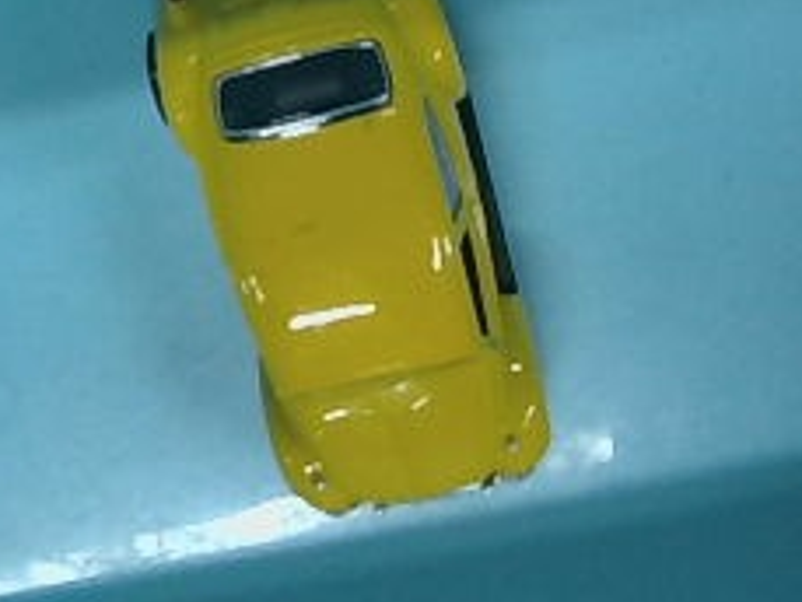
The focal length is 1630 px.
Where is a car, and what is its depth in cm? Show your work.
Position in the image: (306, 82)
Edges: (223, 246), (481, 158)
Apparent size = √((481 − 223)² + (246 − 158)²) = 273 px
True size ≈ 4.3 cm
Distance = focal length × true size ÷ apparent size = 1630 × 4.3 ÷ 273 = 25.7 cm
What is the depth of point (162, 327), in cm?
29.2
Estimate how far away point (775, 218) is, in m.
0.276
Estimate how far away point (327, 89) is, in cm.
23.4
